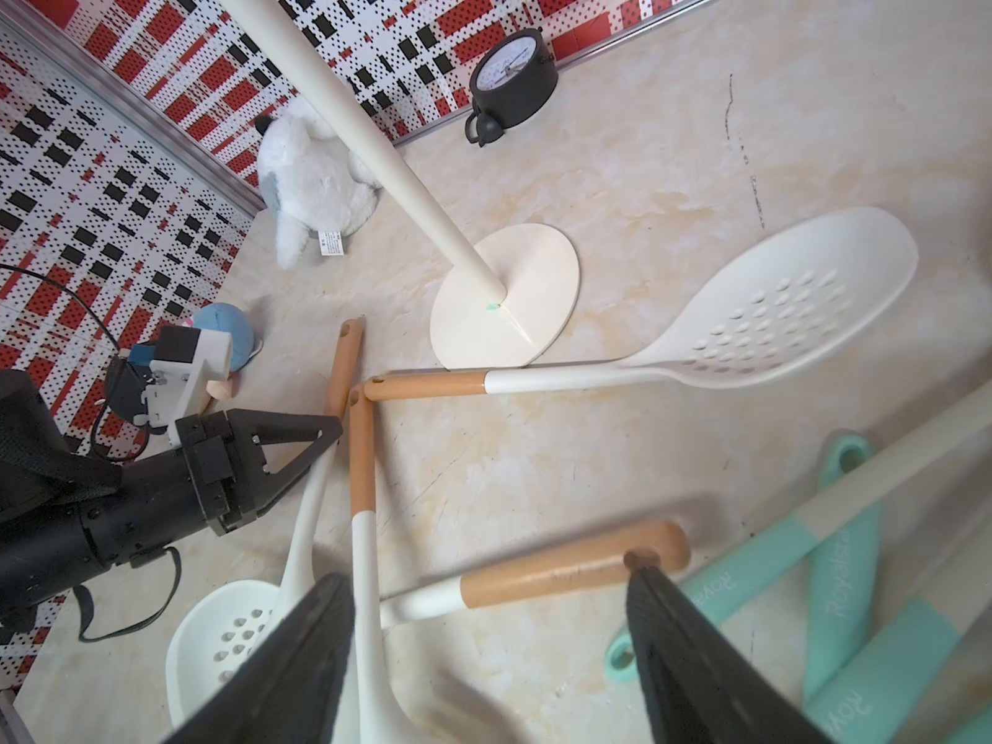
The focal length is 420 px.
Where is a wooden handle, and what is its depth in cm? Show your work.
Pixel: (582, 564)
Edges: (460, 586), (687, 540)
Size in the image = sqrt((687 - 460)^2 + (586 - 540)^2) = 232 px
Actual size ≈ 12.6 cm
Depth = focal length * actual size / size in the image = 420 * 12.6 / 232 = 22.8 cm
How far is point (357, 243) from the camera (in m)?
0.522
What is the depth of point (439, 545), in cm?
28.6
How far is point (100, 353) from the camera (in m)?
0.617
